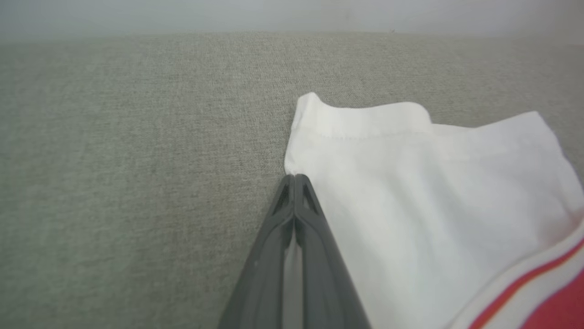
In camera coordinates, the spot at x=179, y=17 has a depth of twenty-five centimetres.
